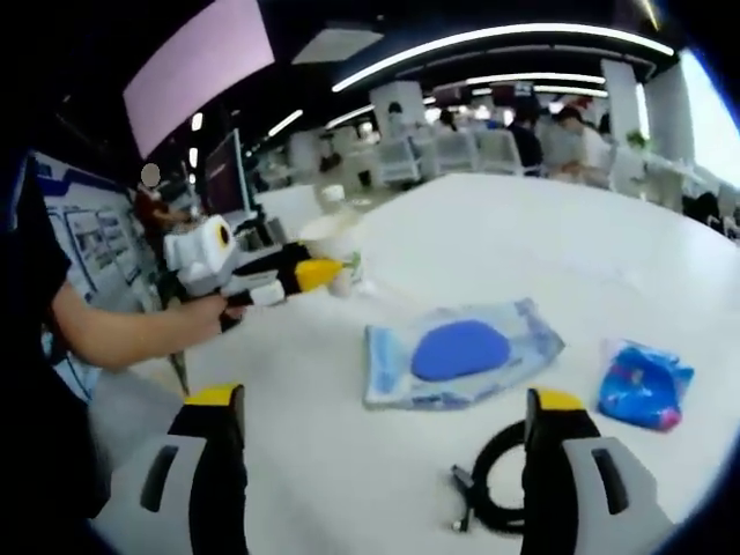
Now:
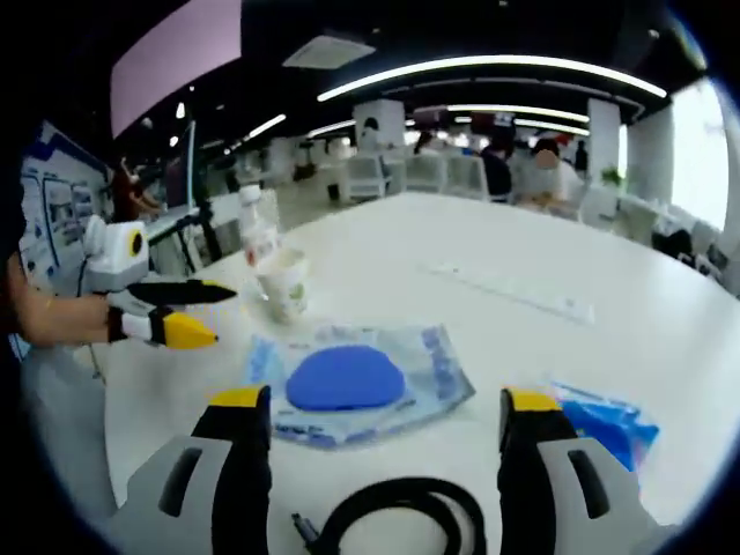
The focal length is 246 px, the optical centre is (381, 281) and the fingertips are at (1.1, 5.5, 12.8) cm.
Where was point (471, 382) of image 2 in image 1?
[562, 338]
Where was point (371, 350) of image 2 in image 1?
[478, 323]
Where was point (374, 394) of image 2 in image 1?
[488, 358]
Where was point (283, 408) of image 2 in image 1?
[414, 382]
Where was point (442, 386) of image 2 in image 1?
[540, 344]
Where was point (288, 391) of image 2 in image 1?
[413, 367]
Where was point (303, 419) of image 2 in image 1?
[433, 388]
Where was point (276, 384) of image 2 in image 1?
[401, 362]
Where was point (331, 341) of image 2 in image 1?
[440, 320]
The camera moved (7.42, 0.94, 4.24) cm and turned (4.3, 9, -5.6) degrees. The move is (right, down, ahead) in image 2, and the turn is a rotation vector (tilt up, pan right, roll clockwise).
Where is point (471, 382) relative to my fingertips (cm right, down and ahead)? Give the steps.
Same point in image 1: (562, 338)
Lens distortion: too large to triangulate
Estimated depth ≈ 20.8 cm
Right of the camera ≈ 8.6 cm
Down from the camera ≈ 9.5 cm
From the fingertips = (right, down, depth) - fingertips = (8.6, 9.5, 20.8) - (1.1, 5.5, 12.8) = (7.5, 4.0, 8.0) cm
Between the fingers? no
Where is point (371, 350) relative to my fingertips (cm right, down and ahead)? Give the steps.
Same point in image 1: (478, 323)
Lens distortion: too large to triangulate
Estimated depth ≈ 24.0 cm
Right of the camera ≈ -1.0 cm
Down from the camera ≈ 7.0 cm
From the fingertips = (right, down, depth) - fingertips = (-1.0, 7.0, 24.0) - (1.1, 5.5, 12.8) = (-2.1, 1.5, 11.2) cm
Between the fingers? no
